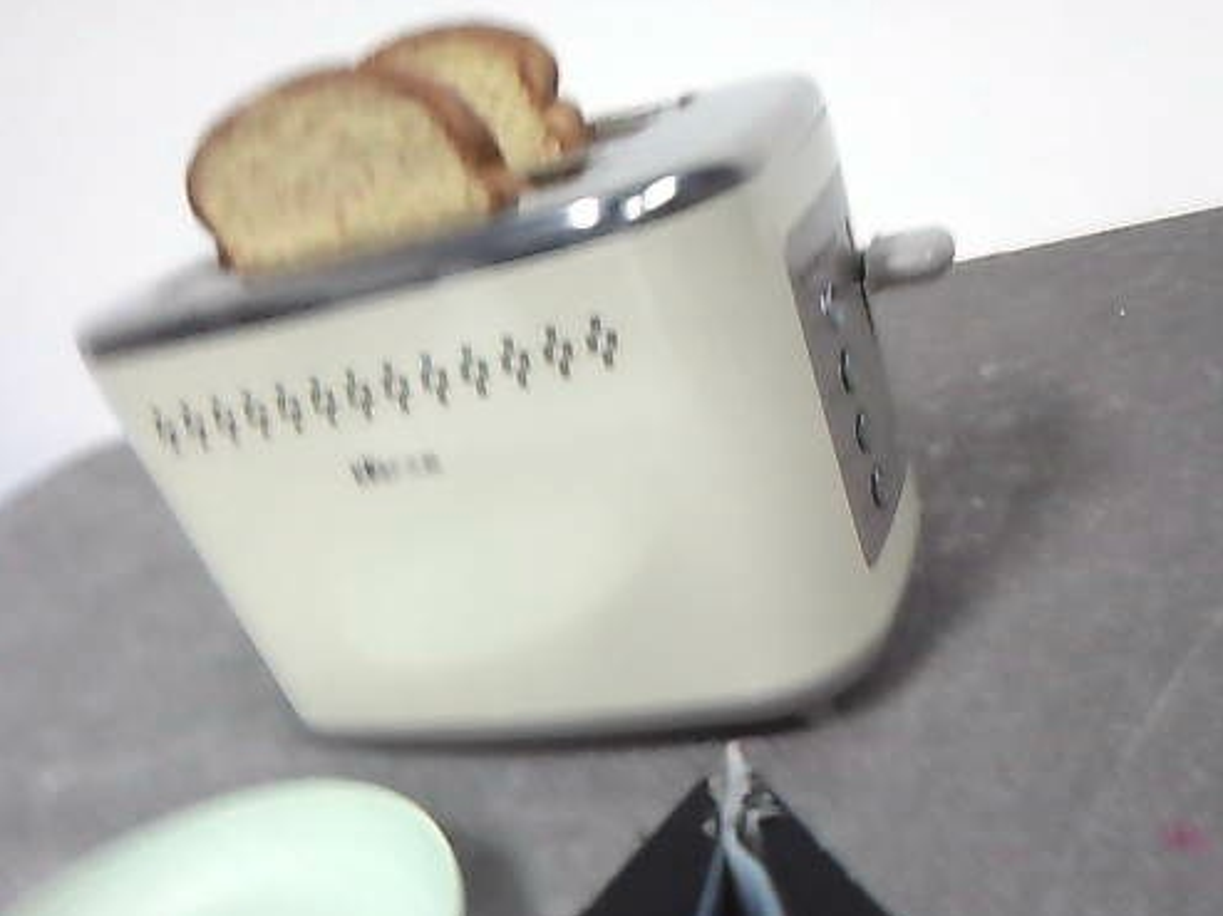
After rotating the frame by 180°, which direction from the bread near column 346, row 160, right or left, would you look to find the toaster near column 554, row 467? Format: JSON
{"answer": "left"}
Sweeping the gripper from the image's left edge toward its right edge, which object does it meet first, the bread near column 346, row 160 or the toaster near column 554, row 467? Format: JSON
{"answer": "the bread"}
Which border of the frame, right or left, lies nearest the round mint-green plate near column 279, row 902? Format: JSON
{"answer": "left"}
